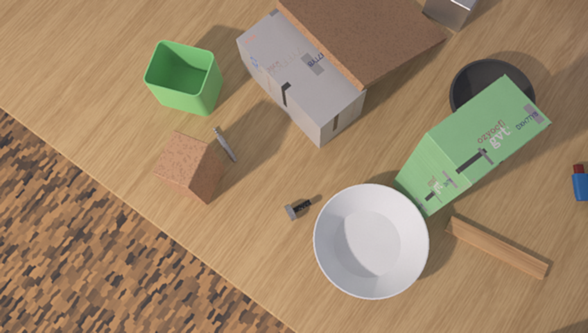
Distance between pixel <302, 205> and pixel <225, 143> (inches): 4.6
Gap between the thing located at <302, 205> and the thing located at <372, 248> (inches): 1.0
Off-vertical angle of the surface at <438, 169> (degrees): 0
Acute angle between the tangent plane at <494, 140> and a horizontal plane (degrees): 0
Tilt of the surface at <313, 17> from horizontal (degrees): 26
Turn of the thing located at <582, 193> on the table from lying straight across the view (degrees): 90
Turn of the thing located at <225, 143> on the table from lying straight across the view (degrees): 57
